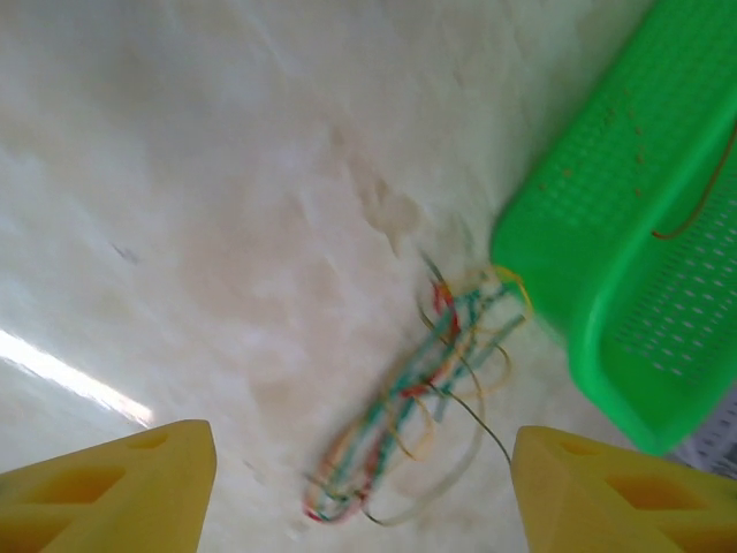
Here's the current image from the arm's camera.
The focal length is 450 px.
Estimate the camera's range to the point at (379, 283).
A: 253 mm B: 523 mm
A
So which is further, the point at (248, 313) or the point at (198, 43)?
A: the point at (248, 313) B: the point at (198, 43)
A
Which is the more faraway one, the point at (689, 315) or the point at (341, 431)?
A: the point at (689, 315) B: the point at (341, 431)
A
Say whether the point at (377, 513) is located less than 260 mm from the camera that shot this.
A: No B: Yes
A
What is the distance between the camera and the point at (68, 164)?
A: 93 mm B: 156 mm
B
Estimate the true distance between the point at (198, 43) and the point at (377, 513).
A: 154 mm B: 320 mm
B
Could you work out the distance between the point at (341, 431) and the point at (379, 283)?
A: 386 mm B: 99 mm C: 195 mm
B
